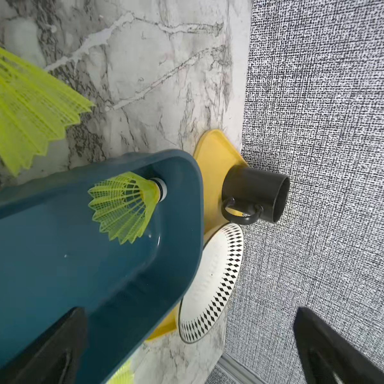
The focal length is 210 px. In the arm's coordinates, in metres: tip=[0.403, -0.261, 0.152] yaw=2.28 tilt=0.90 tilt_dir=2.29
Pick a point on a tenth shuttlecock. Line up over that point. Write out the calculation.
Tenth shuttlecock: pixel (12, 99)
Going straight down, the gripper lands at: (50, 213)
Offset right in the picture ≈ -0.010 m
Offset up in the picture ≈ 0.079 m
Picture right, in the arm's axes = (cos(yaw), sin(yaw)) = (cos(2.28), sin(2.28)) = (-0.651, 0.759)
Picture up, in the arm's axes = (-sin(yaw), cos(yaw)) = (-0.759, -0.651)
Move = offset right × picture right + offset up × picture up = -0.010 × (-0.651, 0.759) + 0.079 × (-0.759, -0.651) = (-0.053, -0.059) m
New position = tip + move = (0.403, -0.261) + (-0.053, -0.059) = (0.350, -0.320) m
Length of the move = √((-0.053)² + (-0.059)²) = 0.079 m
Lined up before moving (within 0.02 m)? 0.079 ≥ 0.02, so no
